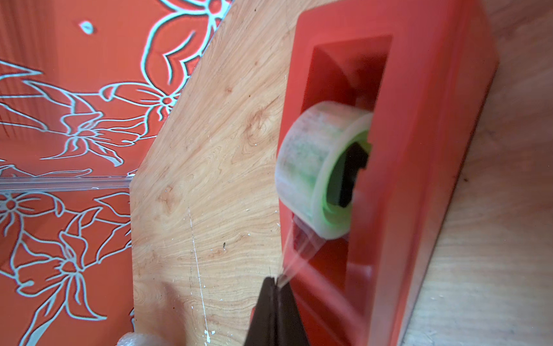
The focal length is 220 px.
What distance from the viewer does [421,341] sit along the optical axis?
4.44 inches

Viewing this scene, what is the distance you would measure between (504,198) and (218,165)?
10.25 inches

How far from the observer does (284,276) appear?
93 mm

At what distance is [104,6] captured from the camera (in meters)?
0.262

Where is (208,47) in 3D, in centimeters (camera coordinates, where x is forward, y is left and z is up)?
(30.9, 9.9, 16.9)

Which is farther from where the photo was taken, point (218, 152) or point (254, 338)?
point (218, 152)

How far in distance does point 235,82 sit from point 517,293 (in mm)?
261

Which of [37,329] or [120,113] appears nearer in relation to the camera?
[120,113]

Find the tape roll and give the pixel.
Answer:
(311,173)

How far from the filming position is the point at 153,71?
371 mm

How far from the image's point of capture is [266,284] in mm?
88

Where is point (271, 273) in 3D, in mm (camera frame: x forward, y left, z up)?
(204, 4, -86)

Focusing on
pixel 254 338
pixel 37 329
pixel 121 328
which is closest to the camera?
pixel 254 338

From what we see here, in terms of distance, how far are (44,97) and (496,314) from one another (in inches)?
23.95

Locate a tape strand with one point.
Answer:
(295,257)

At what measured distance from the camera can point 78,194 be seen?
2.423 feet

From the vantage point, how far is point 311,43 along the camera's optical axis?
8.7 cm

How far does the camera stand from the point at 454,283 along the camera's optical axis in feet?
0.336

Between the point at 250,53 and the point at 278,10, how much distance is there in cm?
4.9
